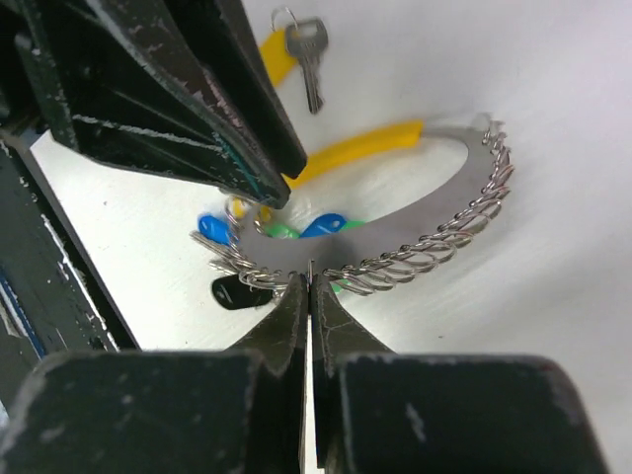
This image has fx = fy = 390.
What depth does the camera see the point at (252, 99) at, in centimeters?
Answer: Maybe 14.0 cm.
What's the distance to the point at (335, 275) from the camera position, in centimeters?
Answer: Close to 15.5 cm.
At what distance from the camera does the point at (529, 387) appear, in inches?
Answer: Roughly 1.3 in.
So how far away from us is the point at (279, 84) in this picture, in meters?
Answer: Approximately 0.224 m.
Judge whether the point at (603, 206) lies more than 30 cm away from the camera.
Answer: no
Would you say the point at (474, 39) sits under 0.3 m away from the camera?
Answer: yes
